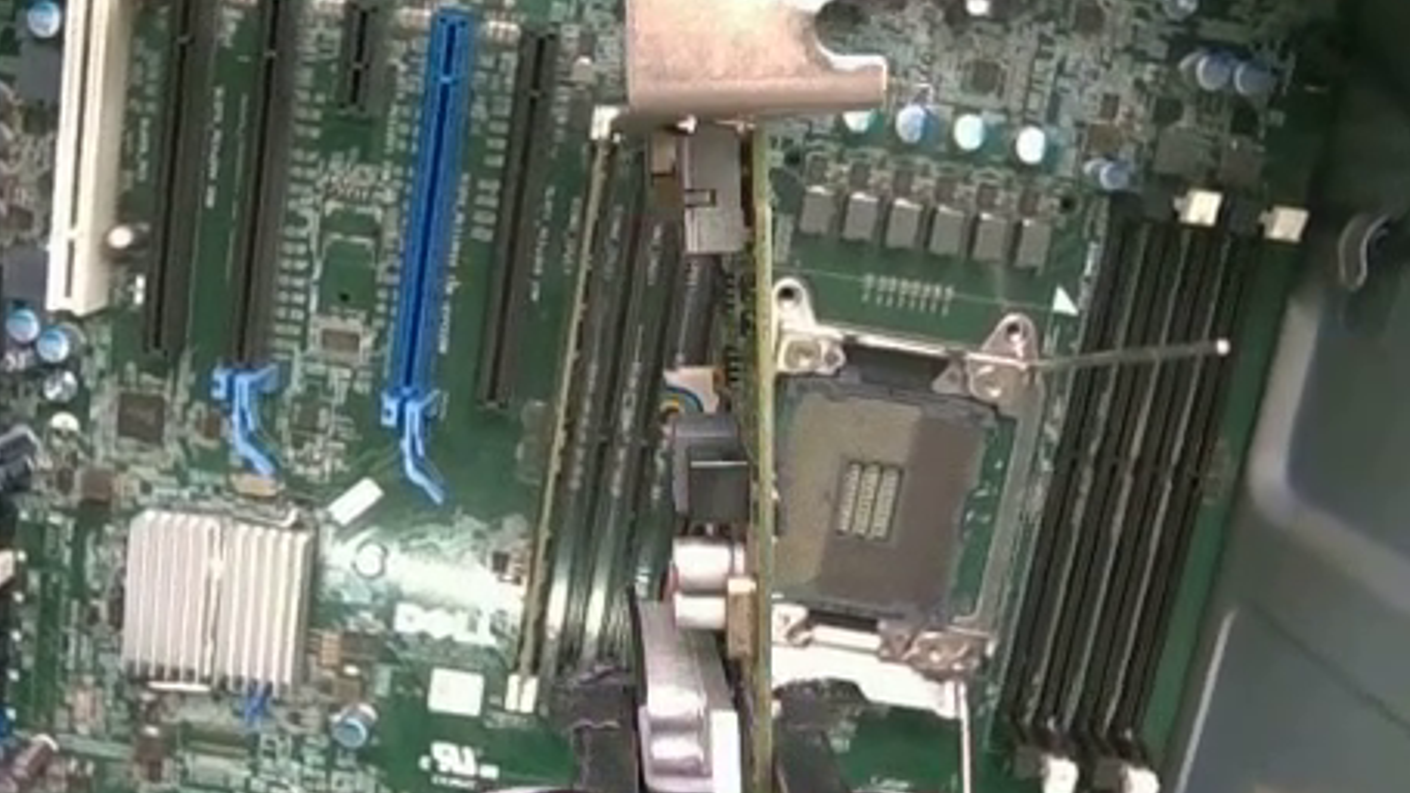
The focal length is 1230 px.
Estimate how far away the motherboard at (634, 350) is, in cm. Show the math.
Physical span ≈ 30.5 cm
Opposite edges: (8, 323), (1259, 377)
Span in pixels = √((1259 - 8)² + (377 - 323)²) = 1252 px
Depth = focal length · physical span / span in pixels = 1230 · 30.5 / 1252 = 30.0 cm
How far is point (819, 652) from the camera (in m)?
0.303
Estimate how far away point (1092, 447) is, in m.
0.301
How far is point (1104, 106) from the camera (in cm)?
28.6
